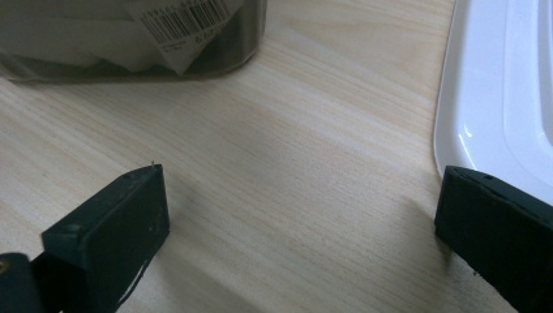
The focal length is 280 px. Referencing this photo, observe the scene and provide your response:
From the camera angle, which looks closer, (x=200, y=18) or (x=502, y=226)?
(x=502, y=226)

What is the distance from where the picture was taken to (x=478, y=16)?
0.131 meters

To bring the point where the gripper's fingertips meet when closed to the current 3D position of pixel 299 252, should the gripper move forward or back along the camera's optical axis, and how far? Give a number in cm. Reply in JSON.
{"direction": "back", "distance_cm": 1.9}

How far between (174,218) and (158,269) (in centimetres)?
1.7

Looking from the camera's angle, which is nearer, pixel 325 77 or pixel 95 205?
pixel 95 205

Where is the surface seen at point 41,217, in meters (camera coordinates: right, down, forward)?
(-0.082, 0.021, 0.098)

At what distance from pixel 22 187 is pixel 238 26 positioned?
99mm

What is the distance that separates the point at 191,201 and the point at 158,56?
0.191ft

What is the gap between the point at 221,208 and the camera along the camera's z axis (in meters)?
0.100

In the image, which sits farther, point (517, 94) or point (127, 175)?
point (517, 94)

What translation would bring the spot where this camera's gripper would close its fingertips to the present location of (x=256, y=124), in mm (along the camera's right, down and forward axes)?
(-17, -19, 3)

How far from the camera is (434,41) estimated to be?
0.451ft

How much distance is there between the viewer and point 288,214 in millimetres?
99

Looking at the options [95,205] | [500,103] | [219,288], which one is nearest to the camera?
[95,205]

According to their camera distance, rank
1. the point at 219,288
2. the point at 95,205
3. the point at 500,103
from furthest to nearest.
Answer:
the point at 500,103, the point at 219,288, the point at 95,205

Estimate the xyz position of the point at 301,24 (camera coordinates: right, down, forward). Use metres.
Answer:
(0.013, -0.067, 0.143)

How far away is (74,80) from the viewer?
0.123m

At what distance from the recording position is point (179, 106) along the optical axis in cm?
12.0

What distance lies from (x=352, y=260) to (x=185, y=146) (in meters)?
0.073

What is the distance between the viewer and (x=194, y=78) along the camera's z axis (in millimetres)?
127

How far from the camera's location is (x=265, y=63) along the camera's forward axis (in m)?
0.131

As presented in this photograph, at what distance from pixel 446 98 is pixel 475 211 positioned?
63 mm

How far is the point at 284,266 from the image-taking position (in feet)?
0.299

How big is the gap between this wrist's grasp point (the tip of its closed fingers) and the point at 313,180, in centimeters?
1.0

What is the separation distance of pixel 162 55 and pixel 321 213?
0.083 meters

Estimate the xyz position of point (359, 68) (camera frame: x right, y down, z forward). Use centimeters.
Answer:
(3.8, -4.0, 12.9)

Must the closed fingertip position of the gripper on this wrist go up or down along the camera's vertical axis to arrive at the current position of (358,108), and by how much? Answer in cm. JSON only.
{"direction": "up", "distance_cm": 2.6}
